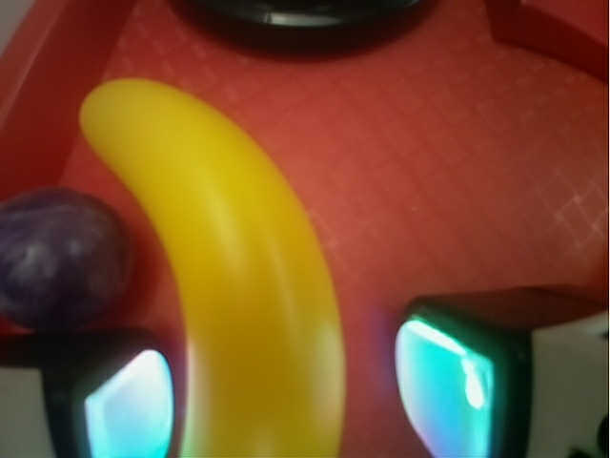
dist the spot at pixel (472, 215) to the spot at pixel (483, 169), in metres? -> 0.015 metres
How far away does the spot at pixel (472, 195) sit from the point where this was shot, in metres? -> 0.093 metres
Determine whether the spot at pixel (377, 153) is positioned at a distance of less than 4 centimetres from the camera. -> no
